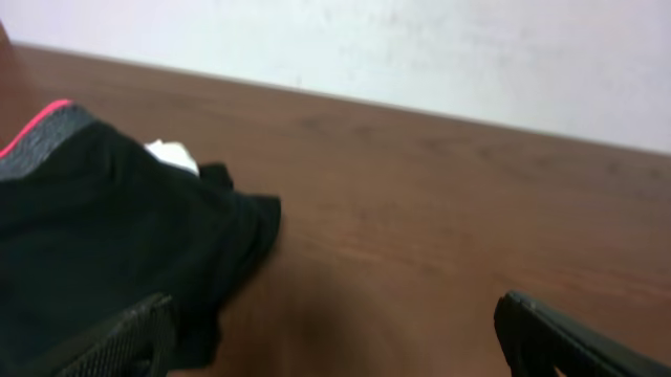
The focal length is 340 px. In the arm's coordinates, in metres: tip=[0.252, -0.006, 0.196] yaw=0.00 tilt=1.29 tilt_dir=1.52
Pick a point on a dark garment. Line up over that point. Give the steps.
Dark garment: at (124, 229)
Where the gripper would land: below the picture
Offset right in the picture: about -0.129 m
Offset up in the picture: about 0.107 m
Picture right, in the arm's axes = (cos(yaw), sin(yaw)) = (cos(0.00), sin(0.00)) = (1.000, 0.000)
Picture up, in the arm's axes = (-sin(yaw), cos(yaw)) = (0.000, 1.000)
Move = offset right * picture right + offset up * picture up = -0.129 * (1.000, 0.000) + 0.107 * (0.000, 1.000) = (-0.129, 0.107) m
New position = tip + move = (0.252, -0.006) + (-0.129, 0.107) = (0.123, 0.101) m
Distance to move = sqrt((-0.129)^2 + 0.107^2) = 0.168 m
Lined up before the move (within 0.02 m)? 0.168 >= 0.02, so no
